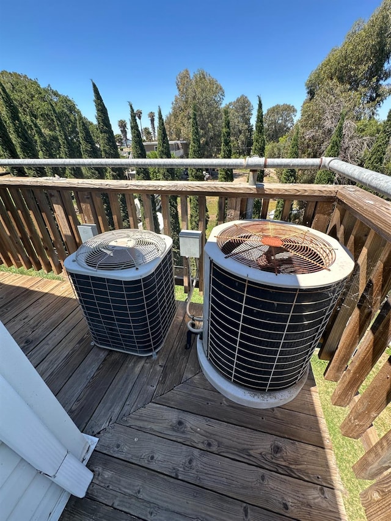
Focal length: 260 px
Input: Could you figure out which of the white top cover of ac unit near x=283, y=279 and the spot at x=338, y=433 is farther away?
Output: spot at x=338, y=433
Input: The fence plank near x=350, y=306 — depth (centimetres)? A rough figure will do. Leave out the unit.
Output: 141
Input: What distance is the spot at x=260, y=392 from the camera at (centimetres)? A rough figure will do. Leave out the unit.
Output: 146
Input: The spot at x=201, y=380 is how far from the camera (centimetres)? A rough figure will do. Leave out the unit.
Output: 160
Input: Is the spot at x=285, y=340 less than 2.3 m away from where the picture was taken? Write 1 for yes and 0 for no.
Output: 1
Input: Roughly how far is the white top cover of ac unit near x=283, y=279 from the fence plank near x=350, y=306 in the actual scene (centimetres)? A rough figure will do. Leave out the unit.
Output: 62
